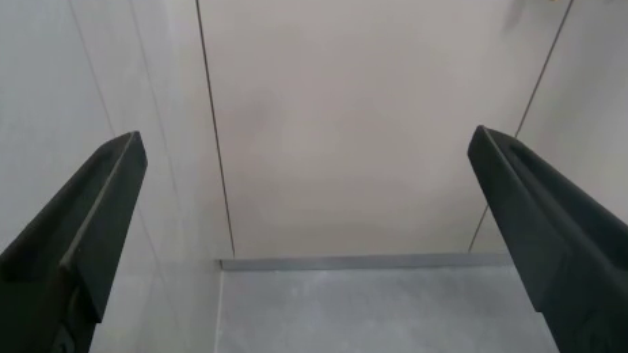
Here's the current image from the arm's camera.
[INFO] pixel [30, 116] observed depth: 19.6 centimetres
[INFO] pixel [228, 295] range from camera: 81.0 centimetres
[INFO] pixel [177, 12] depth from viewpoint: 44.7 centimetres
